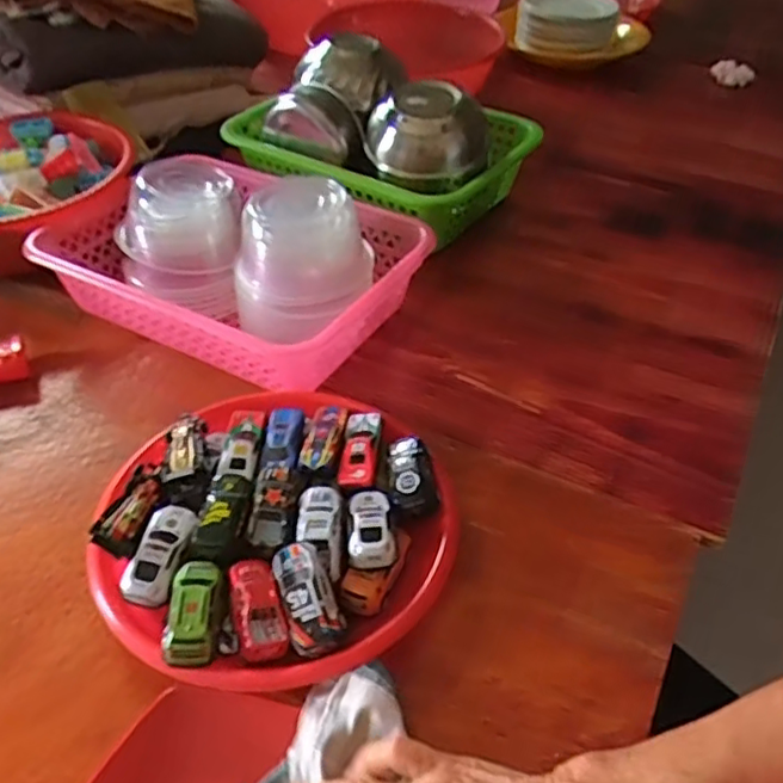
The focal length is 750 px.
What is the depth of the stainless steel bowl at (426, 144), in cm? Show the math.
Edges: (365, 137), (489, 137)
True size ≈ 12.1 cm
Size in the image = 489 − 365 = 124 px
Depth = focal length × true size ÷ size in the image = 750 × 12.1 ÷ 124 = 73.2 cm
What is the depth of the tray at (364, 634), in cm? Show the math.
Edges: (86, 546), (458, 546)
True size ≈ 23.9 cm
Size in the image = 458 − 86 = 372 px
Depth = focal length × true size ÷ size in the image = 750 × 23.9 ÷ 372 = 48.2 cm
